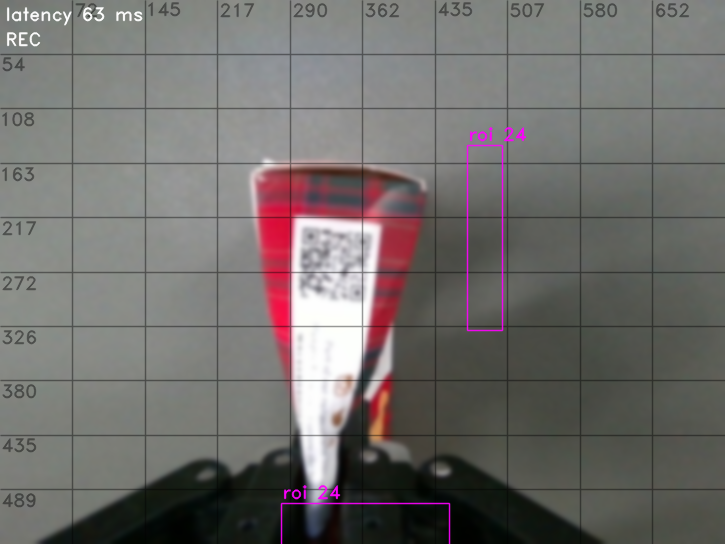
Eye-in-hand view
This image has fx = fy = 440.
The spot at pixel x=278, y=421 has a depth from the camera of 22.1 cm.
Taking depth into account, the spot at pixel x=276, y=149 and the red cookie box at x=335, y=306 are 11.4 cm apart.
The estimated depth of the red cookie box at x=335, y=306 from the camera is 10.4 cm.
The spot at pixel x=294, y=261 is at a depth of 10.3 cm.
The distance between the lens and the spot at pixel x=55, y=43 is 19.1 cm.
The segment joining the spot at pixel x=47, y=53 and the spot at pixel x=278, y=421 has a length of 19.6 cm.
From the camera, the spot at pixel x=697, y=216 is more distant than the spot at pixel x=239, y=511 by 10.3 cm.
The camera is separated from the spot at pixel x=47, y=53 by 19.2 cm.
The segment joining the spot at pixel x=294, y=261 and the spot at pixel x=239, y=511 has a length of 5.4 cm.
